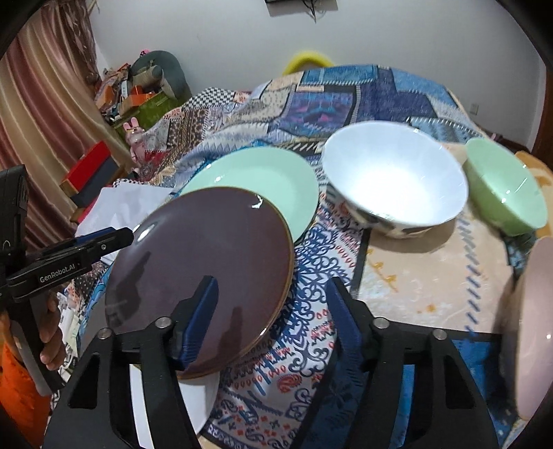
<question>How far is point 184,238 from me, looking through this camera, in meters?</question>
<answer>0.206</answer>
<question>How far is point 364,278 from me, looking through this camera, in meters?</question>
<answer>0.146</answer>
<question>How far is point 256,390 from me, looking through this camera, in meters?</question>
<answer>0.124</answer>
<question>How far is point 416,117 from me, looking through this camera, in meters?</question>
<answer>0.323</answer>
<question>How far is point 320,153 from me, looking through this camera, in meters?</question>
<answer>0.260</answer>
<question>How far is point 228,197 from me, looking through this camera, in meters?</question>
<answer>0.210</answer>
